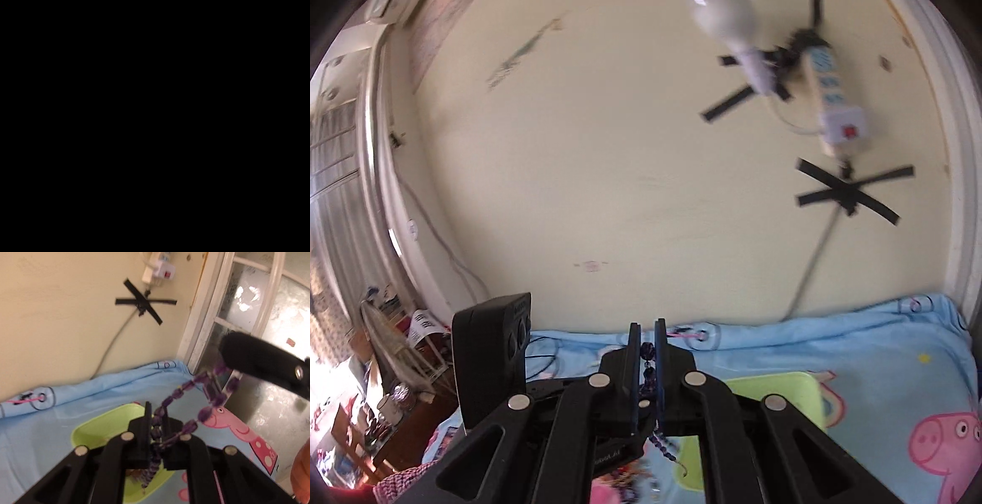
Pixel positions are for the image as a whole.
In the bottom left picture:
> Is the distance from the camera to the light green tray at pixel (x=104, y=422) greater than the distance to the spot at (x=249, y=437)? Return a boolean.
false
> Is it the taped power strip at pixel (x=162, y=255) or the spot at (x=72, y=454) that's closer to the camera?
spot at (x=72, y=454)
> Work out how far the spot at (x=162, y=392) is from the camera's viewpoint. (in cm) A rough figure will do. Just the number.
47
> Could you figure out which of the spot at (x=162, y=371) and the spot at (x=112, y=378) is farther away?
spot at (x=162, y=371)
